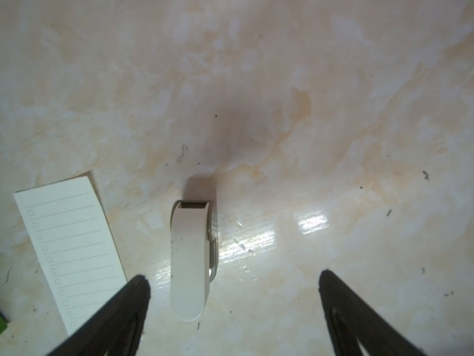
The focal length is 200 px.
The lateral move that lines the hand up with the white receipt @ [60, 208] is 144 mm left.
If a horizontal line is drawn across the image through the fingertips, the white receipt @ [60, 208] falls above it.
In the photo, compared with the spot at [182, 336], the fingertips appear higher.
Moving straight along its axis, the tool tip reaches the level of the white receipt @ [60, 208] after 70 mm.
